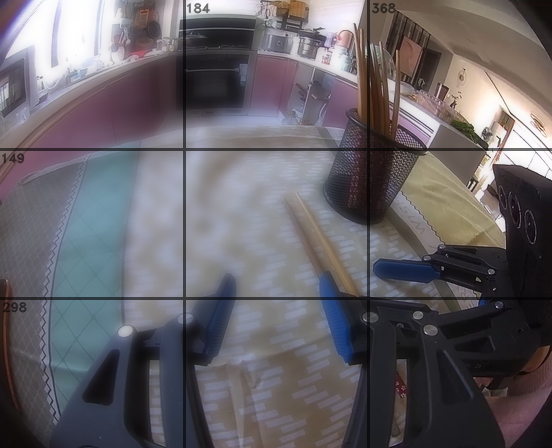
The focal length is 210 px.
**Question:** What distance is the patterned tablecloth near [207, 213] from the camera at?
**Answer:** 7.3 in

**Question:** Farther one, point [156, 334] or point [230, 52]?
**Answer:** Point [230, 52]

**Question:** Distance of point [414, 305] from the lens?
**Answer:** 4.2 in

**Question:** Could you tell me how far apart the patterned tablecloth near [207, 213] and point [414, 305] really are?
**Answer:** 7.1 in

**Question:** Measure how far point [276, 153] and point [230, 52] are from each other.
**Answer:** 82.6 in

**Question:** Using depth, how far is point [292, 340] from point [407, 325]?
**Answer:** 3.0 in

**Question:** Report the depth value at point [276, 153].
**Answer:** 10.7 in

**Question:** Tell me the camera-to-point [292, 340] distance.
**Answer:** 4.9 in

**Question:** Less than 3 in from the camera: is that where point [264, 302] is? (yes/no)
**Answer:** No

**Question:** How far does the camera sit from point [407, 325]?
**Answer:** 3.0 in

